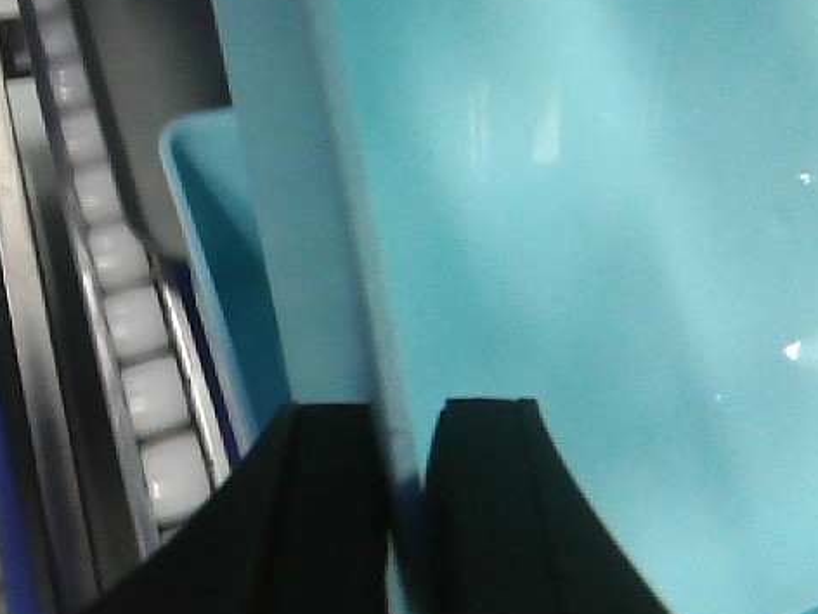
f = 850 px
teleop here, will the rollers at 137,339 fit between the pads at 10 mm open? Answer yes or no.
no

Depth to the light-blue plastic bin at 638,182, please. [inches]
9.2 in

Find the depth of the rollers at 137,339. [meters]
0.384 m

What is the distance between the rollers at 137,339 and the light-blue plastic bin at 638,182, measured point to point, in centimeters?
24.5 cm

